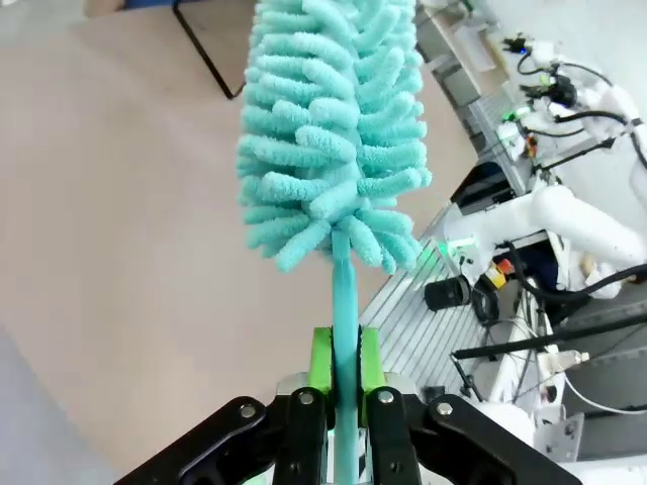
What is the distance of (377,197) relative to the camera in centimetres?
12.3

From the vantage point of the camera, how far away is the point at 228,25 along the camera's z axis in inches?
21.36

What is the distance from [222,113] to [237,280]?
24.2 cm

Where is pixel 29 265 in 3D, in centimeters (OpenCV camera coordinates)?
(-29.8, 1.8, 28.7)

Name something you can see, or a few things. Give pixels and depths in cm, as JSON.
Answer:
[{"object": "fluffy teal duster", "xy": [334, 130], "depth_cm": 11.4}]

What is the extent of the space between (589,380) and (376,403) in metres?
3.262

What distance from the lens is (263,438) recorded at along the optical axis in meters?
0.090

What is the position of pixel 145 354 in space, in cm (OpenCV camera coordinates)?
(-19.1, 11.4, 34.9)

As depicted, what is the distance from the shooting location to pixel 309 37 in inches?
4.11

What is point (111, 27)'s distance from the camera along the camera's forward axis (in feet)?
1.294

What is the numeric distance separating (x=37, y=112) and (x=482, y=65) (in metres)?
2.194

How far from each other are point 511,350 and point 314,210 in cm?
72.0

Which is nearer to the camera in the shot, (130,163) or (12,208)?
(12,208)

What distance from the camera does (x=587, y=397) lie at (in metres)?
2.181

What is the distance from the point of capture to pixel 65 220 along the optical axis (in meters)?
0.322

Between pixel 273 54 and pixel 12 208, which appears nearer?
pixel 273 54

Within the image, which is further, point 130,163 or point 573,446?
point 573,446

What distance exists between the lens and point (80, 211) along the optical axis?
33.6 cm
